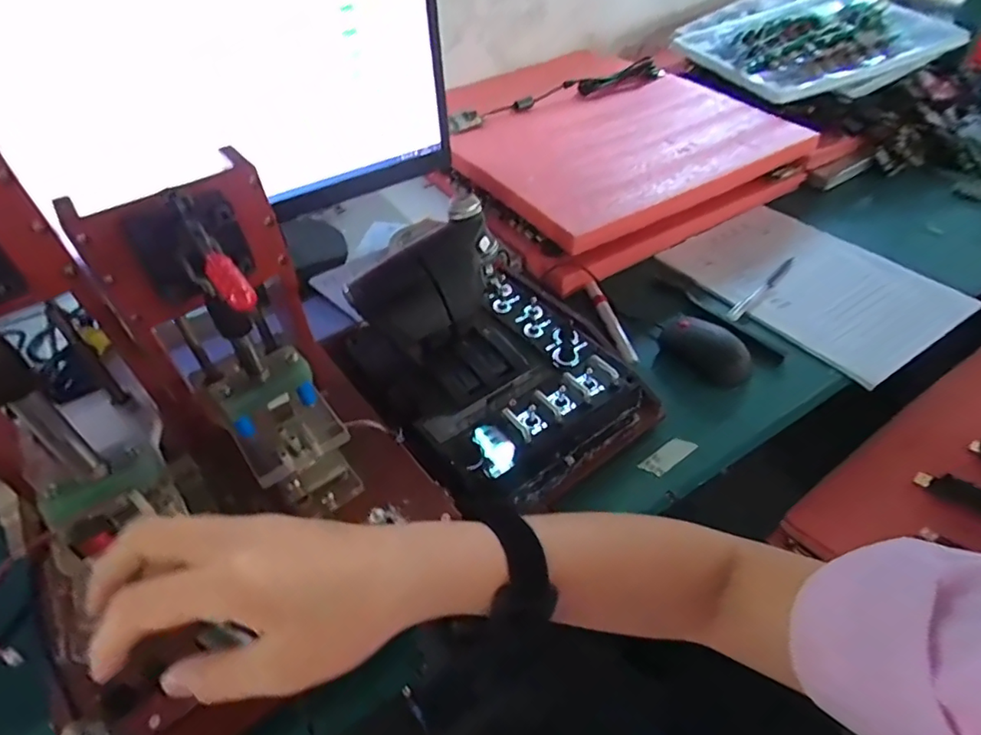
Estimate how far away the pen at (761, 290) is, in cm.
65.8
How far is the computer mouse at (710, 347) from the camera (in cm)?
58.7
